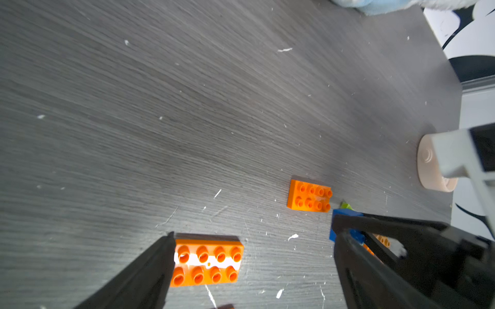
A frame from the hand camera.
lateral delta fingertips to the orange brick at pixel <310, 196>
Measure in inches. right: 2.9
Tool tip moves 2 in along its heading. Still short of the orange brick at pixel <310, 196> afterwards? yes
